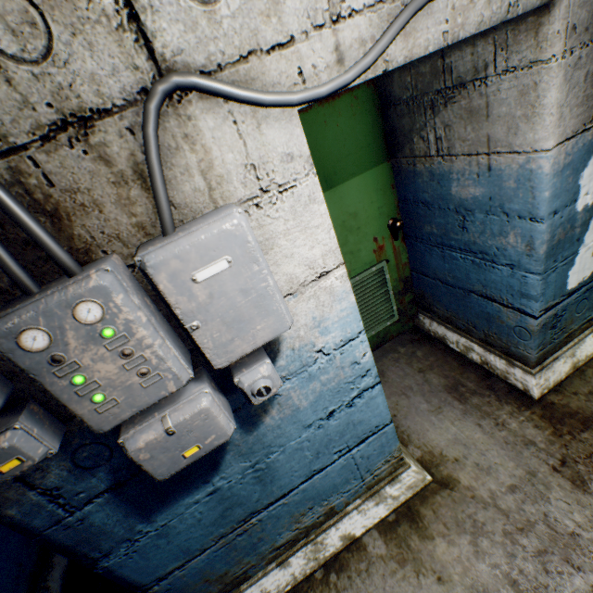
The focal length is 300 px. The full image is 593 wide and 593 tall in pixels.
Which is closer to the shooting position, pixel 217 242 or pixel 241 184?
pixel 217 242

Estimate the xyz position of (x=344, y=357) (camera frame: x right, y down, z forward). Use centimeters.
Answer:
(21, 26, 128)

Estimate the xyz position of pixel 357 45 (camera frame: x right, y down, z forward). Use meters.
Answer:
(0.17, -0.71, 0.84)

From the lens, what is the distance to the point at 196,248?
721 millimetres

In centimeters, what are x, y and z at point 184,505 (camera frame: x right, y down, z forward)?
(-47, 87, 124)

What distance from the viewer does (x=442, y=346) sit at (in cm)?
265

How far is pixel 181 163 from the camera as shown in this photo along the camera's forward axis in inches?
31.1

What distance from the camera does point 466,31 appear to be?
962 mm

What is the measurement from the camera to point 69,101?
646mm

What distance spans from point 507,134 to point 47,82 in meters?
1.76

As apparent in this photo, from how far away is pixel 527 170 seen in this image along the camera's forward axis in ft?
4.66

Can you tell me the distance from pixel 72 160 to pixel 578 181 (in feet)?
6.84

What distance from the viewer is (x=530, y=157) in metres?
1.38

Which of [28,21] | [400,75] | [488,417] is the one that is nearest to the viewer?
[28,21]

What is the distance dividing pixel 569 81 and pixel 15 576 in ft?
13.3

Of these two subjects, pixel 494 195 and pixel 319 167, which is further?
pixel 319 167

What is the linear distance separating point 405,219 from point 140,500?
2415 mm

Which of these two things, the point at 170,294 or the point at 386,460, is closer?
the point at 170,294

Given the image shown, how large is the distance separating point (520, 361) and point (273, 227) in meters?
2.10

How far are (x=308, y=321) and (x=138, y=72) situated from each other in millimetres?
861

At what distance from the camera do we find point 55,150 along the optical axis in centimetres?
67

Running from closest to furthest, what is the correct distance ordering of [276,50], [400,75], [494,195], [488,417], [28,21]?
1. [28,21]
2. [276,50]
3. [494,195]
4. [400,75]
5. [488,417]

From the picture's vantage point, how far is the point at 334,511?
1701 mm
